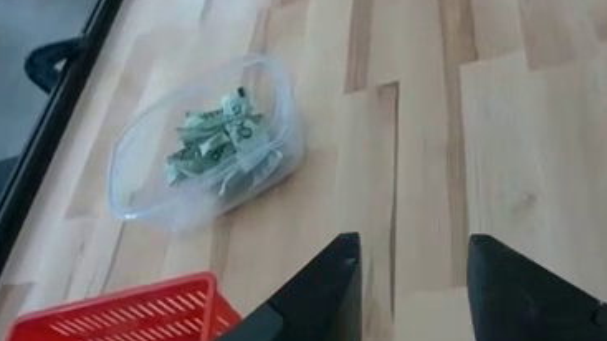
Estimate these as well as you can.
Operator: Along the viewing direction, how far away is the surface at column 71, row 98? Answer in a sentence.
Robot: The surface at column 71, row 98 sits about 57.7 cm away.
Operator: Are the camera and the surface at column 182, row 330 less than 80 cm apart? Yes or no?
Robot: yes
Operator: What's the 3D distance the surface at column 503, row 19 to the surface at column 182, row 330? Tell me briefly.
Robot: Just about 28.8 cm.
